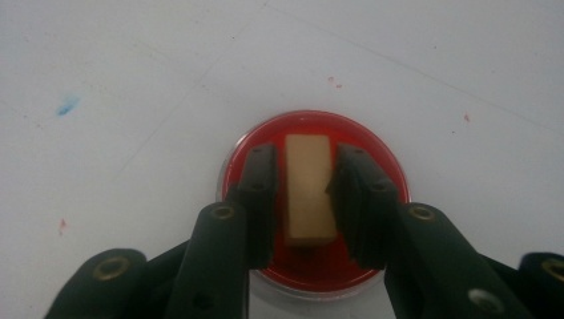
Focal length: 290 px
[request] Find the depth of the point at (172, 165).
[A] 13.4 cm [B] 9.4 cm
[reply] [A]
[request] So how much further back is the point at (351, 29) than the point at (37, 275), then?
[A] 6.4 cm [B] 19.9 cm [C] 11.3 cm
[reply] [A]
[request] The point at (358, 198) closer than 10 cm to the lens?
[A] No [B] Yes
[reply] [B]
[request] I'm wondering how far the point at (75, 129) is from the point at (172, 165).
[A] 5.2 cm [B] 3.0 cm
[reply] [A]
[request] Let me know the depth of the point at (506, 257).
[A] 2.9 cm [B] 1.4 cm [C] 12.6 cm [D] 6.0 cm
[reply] [C]
